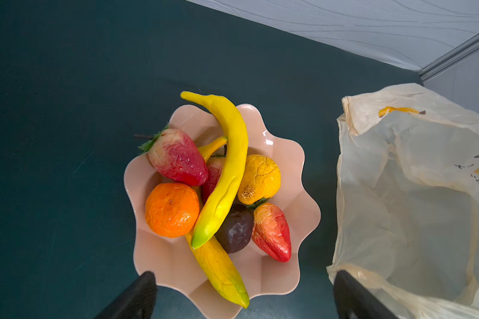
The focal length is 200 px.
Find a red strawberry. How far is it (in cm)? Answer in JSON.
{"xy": [178, 160], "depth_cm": 21.5}
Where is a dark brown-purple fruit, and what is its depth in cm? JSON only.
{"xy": [237, 227], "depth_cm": 24.6}
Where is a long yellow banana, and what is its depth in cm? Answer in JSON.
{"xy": [227, 160], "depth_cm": 24.5}
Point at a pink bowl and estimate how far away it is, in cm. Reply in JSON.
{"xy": [270, 277], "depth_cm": 25.8}
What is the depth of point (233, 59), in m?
0.383
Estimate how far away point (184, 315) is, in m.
0.255
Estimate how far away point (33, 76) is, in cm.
25.6
